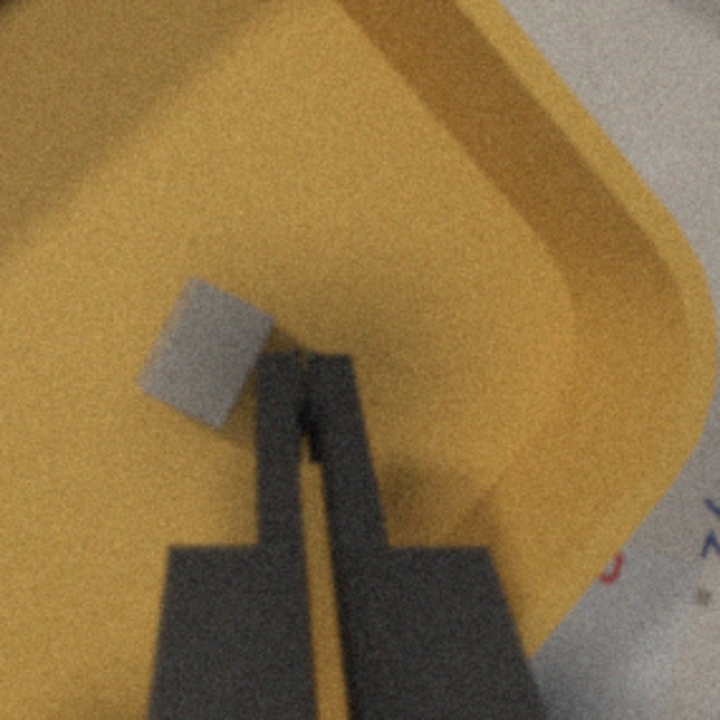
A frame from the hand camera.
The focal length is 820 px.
Prompt: What distance is the block at pixel (205, 352) from the camera at?
1) 39 cm
2) 26 cm
3) 11 cm
4) 17 cm
Response: 4) 17 cm

Prompt: What's the distance to the spot at (635, 34) from the camera position?
1) 41 cm
2) 22 cm
3) 77 cm
4) 143 cm
Response: 2) 22 cm

Prompt: Could you estimate how far the spot at (347, 248) is from the camera?
1) 31 cm
2) 20 cm
Response: 2) 20 cm

Prompt: How much more remote from the camera is the spot at (688, 645) than the spot at (420, 226)?
1) 3 cm
2) 2 cm
3) 1 cm
4) 5 cm
Response: 4) 5 cm

Prompt: The spot at (420, 226) from the block at pixel (205, 352), distance?
1) 6 cm
2) 4 cm
Response: 1) 6 cm

Prompt: how far away is the spot at (615, 228) from the camera in this shot
1) 11 cm
2) 30 cm
3) 7 cm
4) 19 cm
Response: 4) 19 cm

Prompt: Determine whether the spot at (594, 140) is located at a distance greater than 38 cm from the camera.
1) No
2) Yes
Response: 1) No

Prompt: What's the length of the vector from the spot at (688, 645) to the spot at (635, 34)?
1) 17 cm
2) 4 cm
3) 9 cm
4) 2 cm
Response: 1) 17 cm

